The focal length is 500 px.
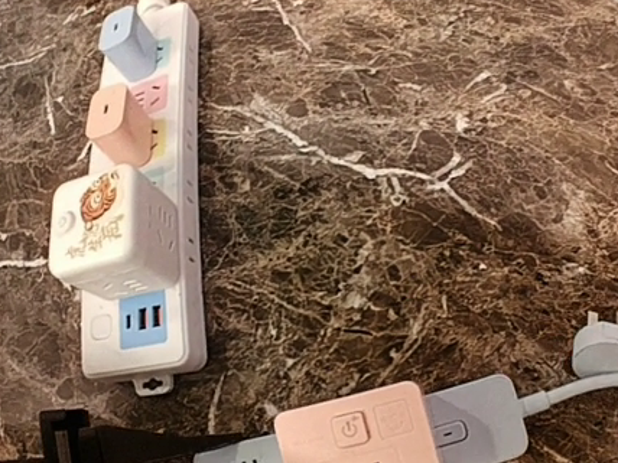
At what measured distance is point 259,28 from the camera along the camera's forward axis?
1.285 ft

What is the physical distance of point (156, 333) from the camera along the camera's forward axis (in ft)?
0.902

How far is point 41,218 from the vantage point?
37.5 centimetres

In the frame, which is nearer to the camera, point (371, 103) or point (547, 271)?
point (547, 271)

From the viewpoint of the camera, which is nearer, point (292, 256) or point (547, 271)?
point (547, 271)

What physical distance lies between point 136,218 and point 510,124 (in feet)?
0.780

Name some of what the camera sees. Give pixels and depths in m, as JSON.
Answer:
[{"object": "white cube charger", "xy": [107, 231], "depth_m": 0.238}, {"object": "pink adapter", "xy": [122, 124], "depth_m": 0.290}, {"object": "blue adapter", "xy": [127, 35], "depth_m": 0.322}, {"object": "marble table", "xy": [481, 146], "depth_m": 0.304}]

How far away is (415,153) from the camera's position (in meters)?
0.313

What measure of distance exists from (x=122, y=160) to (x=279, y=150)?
107 millimetres

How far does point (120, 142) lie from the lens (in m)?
0.298

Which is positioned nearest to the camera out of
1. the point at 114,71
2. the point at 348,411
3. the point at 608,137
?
the point at 348,411

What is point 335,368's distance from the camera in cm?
27.4

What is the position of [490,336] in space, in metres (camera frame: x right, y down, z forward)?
(0.101, 0.058, 0.259)

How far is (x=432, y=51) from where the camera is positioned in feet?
1.124

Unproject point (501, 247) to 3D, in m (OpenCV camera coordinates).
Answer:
(0.113, 0.008, 0.277)

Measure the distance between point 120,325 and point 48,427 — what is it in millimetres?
99

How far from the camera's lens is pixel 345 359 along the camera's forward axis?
0.899 feet

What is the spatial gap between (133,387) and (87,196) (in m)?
0.129
